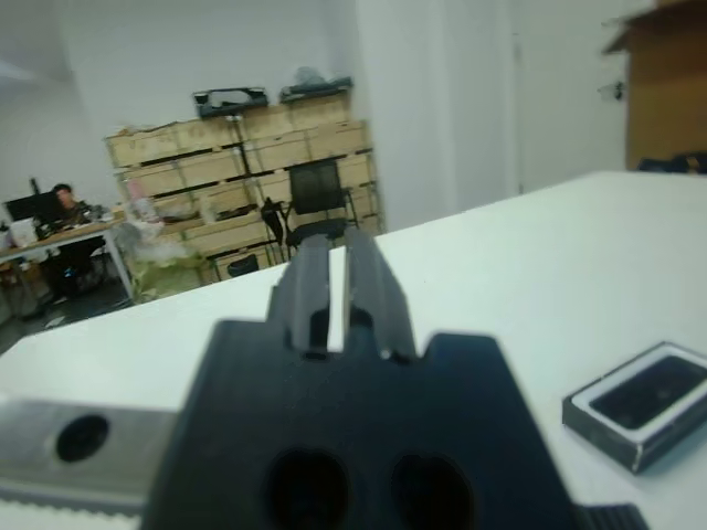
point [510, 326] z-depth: 0.33 m
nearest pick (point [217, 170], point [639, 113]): point [639, 113]
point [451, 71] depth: 2.24 m
